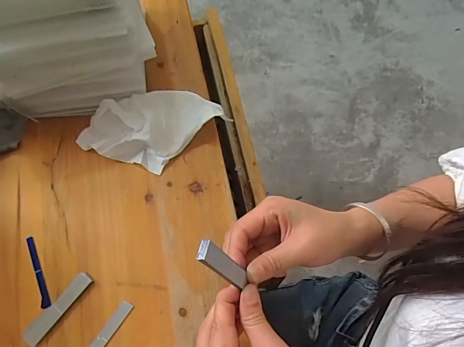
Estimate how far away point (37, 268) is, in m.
0.366
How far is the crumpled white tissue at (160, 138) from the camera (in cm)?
40.4
